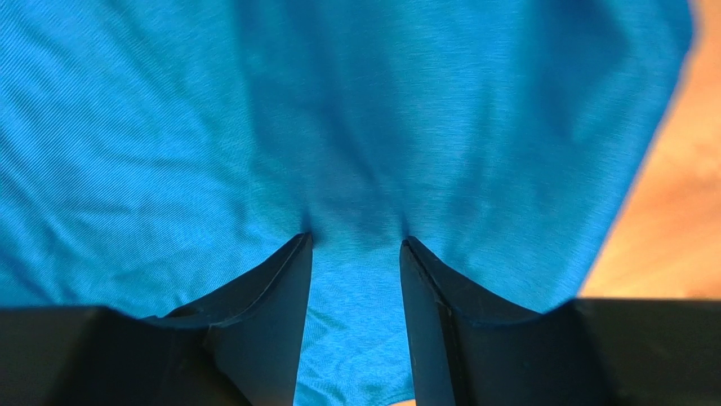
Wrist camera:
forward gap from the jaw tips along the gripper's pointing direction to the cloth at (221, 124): 0.7 in
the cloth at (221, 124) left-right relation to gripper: Left
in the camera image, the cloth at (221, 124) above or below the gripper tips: Above
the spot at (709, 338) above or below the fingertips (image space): Below
